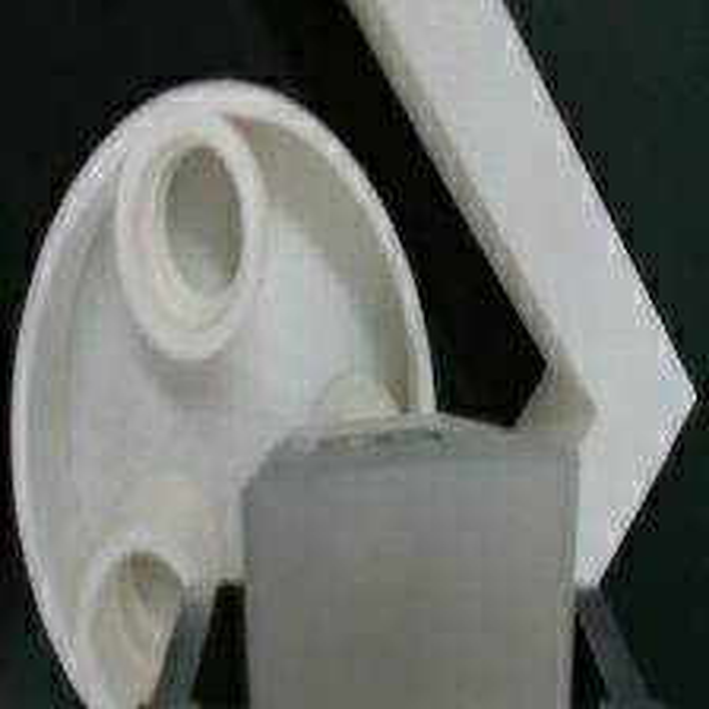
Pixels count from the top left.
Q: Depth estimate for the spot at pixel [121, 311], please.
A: about 0.142 m
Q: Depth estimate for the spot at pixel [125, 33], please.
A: about 0.137 m
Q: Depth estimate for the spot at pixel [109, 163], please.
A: about 0.126 m
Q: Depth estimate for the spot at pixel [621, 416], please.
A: about 0.130 m
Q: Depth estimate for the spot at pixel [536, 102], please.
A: about 0.118 m
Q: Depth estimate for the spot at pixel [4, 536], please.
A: about 0.151 m
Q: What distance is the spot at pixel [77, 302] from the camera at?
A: about 0.141 m
